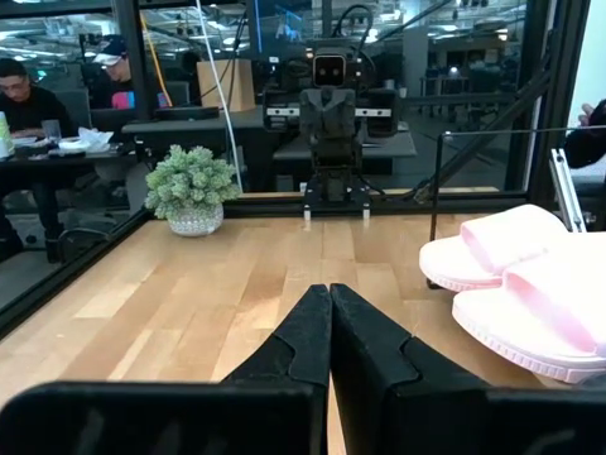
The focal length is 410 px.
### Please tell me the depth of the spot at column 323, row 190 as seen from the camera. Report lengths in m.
0.768 meters.

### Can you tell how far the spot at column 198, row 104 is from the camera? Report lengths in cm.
126.5 centimeters.

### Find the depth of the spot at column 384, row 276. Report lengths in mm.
530 millimeters.

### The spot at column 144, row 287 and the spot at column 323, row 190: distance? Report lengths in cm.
37.6 centimeters.

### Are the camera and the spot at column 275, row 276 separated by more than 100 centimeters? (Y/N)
N.

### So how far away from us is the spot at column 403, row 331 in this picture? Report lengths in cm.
7.7 centimeters.

